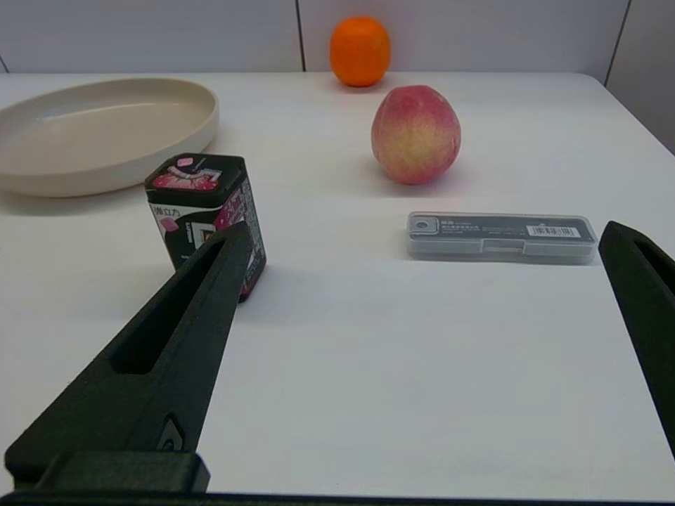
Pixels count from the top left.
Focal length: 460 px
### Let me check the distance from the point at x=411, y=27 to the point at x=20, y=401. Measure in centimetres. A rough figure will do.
Looks like 55 centimetres.

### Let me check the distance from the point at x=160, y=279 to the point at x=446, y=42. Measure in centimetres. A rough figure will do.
Looks like 47 centimetres.

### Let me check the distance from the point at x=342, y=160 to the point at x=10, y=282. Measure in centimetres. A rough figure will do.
Looks like 26 centimetres.

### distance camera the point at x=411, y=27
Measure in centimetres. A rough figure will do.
It's roughly 57 centimetres from the lens.

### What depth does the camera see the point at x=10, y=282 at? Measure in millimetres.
312 millimetres, roughly.

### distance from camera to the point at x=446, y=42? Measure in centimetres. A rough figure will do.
Depth: 57 centimetres.

